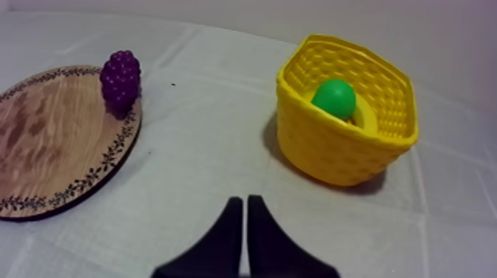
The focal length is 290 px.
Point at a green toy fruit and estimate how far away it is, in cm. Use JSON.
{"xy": [333, 98], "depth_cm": 40.2}
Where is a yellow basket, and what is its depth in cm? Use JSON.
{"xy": [342, 152], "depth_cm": 29.6}
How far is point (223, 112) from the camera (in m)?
0.41
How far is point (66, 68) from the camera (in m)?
0.42
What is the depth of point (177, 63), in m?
0.48
